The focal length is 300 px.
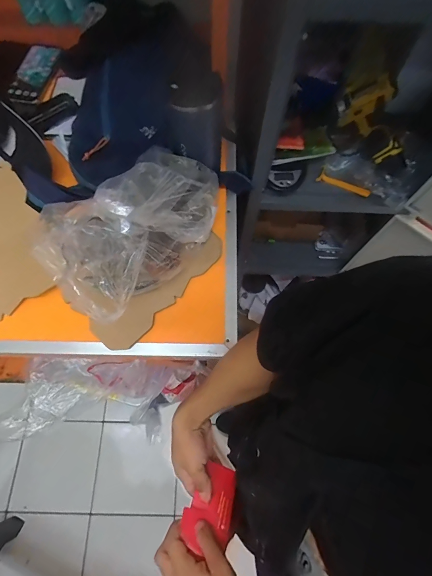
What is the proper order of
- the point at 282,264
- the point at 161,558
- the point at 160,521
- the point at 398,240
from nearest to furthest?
the point at 161,558
the point at 398,240
the point at 282,264
the point at 160,521

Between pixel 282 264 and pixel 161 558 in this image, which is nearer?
pixel 161 558

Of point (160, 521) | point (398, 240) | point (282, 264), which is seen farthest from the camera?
point (160, 521)

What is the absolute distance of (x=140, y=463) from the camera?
1161mm

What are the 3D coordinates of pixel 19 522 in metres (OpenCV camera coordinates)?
(-0.691, 0.822, 1.063)

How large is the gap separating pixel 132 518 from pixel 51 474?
0.344 meters

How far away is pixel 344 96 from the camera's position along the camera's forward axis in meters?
0.584

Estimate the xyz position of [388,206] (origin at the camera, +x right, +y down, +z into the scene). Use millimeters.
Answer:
(365, -172, 642)

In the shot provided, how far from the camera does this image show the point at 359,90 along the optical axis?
574 millimetres

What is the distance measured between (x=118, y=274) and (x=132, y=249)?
30 millimetres

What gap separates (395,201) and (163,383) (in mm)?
677

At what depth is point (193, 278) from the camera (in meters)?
0.483

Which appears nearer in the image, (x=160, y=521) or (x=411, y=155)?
(x=411, y=155)

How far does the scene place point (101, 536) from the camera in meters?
1.060

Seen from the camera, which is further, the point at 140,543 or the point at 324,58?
the point at 140,543

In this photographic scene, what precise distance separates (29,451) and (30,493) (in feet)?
0.475

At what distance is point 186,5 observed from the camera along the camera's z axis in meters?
0.598

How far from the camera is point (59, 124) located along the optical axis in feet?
1.914

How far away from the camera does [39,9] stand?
25.15 inches

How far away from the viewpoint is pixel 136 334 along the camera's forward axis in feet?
1.652

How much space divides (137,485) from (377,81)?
138.7 centimetres

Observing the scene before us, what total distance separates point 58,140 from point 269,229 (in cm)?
59.2

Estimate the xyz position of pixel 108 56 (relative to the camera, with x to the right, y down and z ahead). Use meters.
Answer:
(-0.204, -0.438, 0.573)
